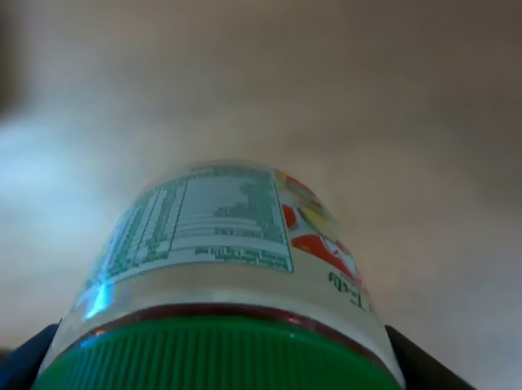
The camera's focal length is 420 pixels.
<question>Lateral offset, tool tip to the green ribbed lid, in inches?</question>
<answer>left by 0.1 inches</answer>
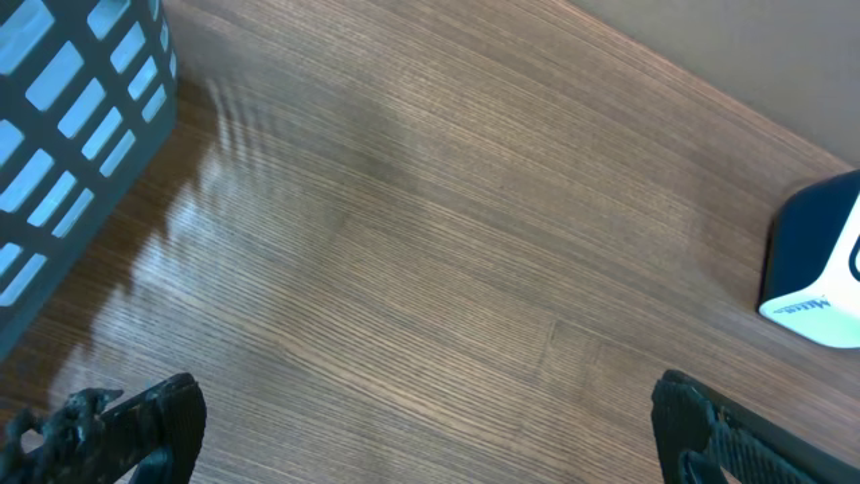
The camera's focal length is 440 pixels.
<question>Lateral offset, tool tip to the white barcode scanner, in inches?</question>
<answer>right by 10.8 inches</answer>
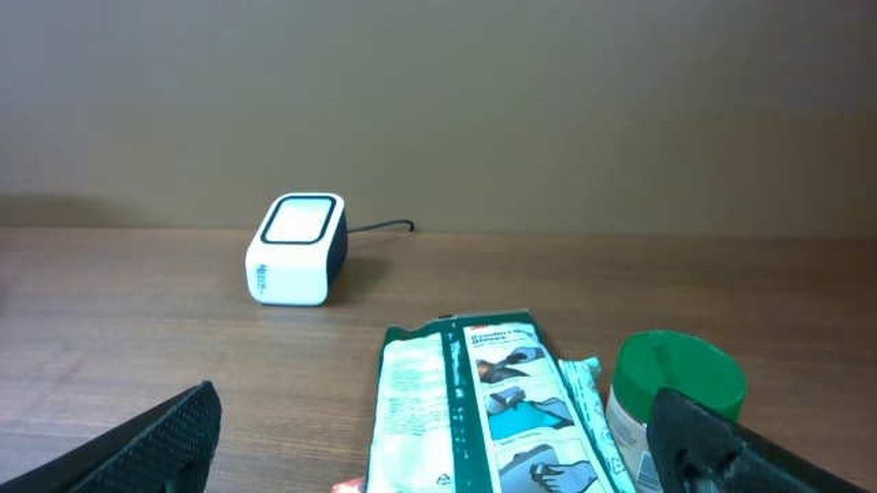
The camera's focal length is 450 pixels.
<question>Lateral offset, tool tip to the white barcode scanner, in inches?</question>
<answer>left by 5.7 inches</answer>
